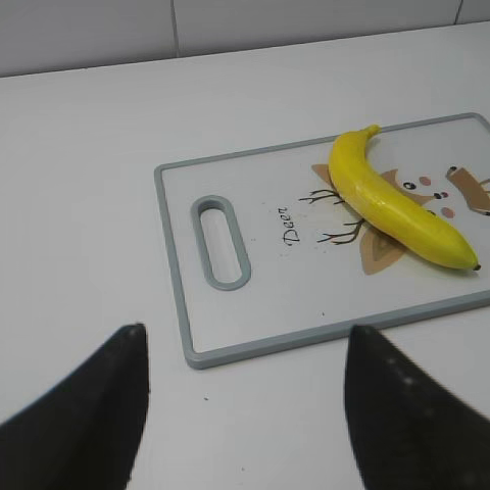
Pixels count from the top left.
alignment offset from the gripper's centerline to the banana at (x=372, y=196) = 11.3 centimeters to the right / 5.4 centimeters down
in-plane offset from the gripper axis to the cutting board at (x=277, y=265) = 3.0 centimeters to the right / 10.9 centimeters down
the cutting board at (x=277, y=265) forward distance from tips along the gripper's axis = 29.3 centimeters
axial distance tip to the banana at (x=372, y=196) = 32.2 centimeters
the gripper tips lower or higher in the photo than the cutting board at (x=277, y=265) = lower
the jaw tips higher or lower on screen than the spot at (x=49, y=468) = higher
